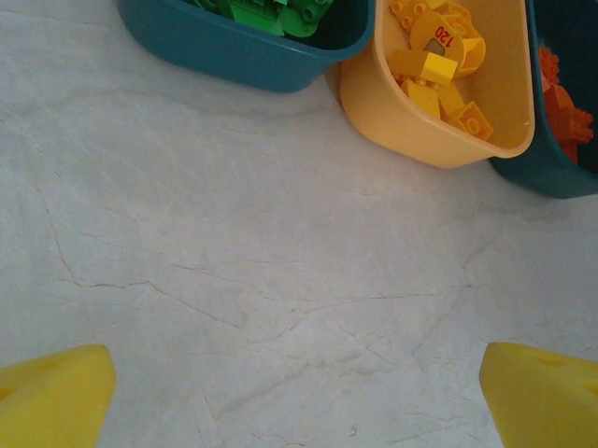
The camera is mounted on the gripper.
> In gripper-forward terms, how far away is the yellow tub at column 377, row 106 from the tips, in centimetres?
20.0cm
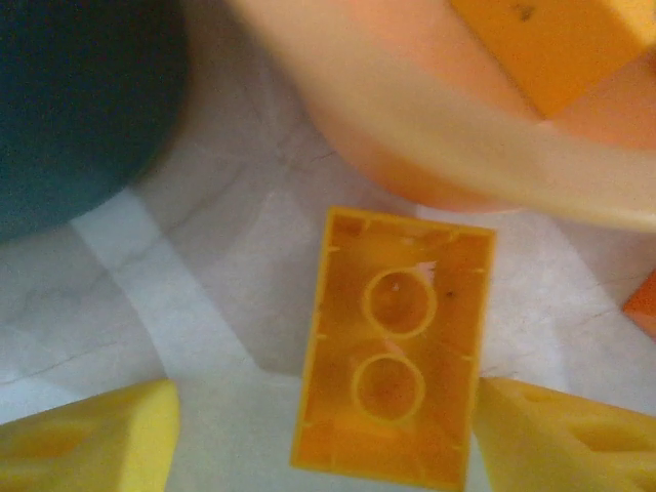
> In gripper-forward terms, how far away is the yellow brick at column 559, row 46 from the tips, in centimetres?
1.9cm
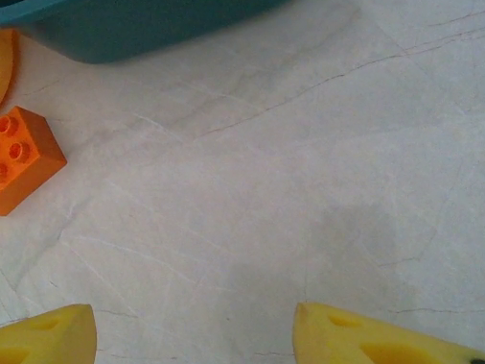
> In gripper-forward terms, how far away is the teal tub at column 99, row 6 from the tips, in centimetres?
6.9cm
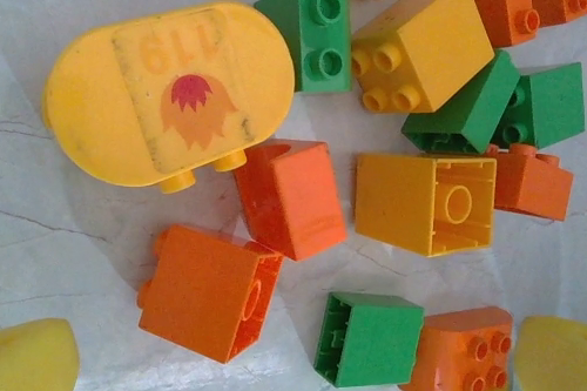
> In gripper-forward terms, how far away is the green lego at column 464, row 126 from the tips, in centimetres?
8.8cm
